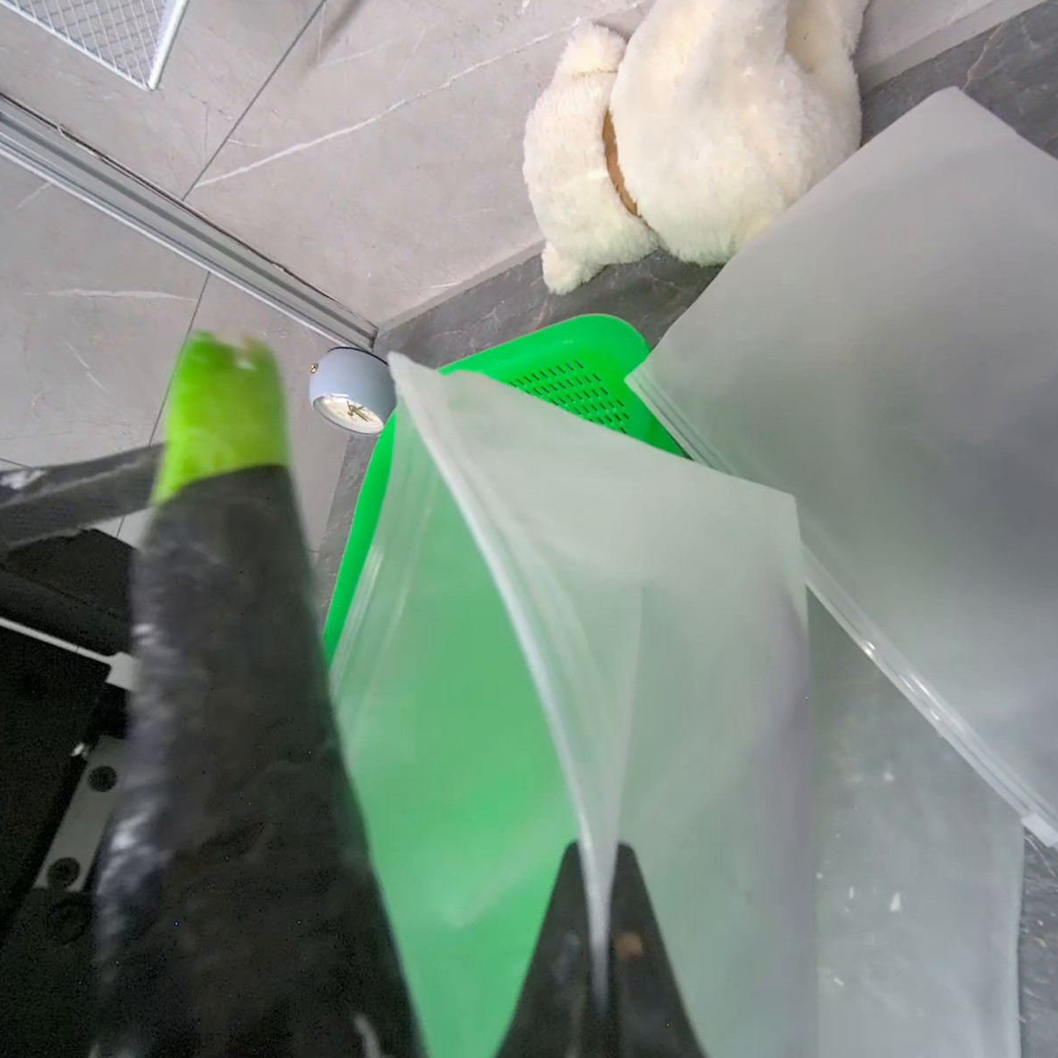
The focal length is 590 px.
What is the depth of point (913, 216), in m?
0.237
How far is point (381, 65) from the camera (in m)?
0.446
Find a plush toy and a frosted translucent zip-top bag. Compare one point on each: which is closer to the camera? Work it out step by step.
Plush toy: at (689, 126), depth ≈ 30.1 cm
Frosted translucent zip-top bag: at (972, 359), depth ≈ 22.6 cm
Comparison: 22.6 < 30.1
Closer to the camera: frosted translucent zip-top bag
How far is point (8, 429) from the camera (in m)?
0.570
